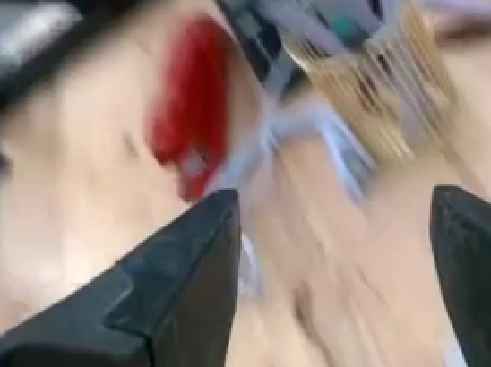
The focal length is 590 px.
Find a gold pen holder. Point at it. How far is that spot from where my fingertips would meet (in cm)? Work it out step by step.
Where the fingertips would meet: at (345, 218), depth ≈ 10.9 cm
Gold pen holder: at (384, 83), depth ≈ 33.8 cm
Ahead = object depth - fingertip depth = 33.8 - 10.9 = 22.9 cm
Right of the fingertips ≈ 4.4 cm
Down from the fingertips ≈ -3.9 cm
Distance = √(ahead² + right² + down²) = √(22.9² + 4.4² + (-3.9)²) = 23.6 cm
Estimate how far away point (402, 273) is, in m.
0.34
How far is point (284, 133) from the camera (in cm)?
44.6
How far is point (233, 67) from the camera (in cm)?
52.2
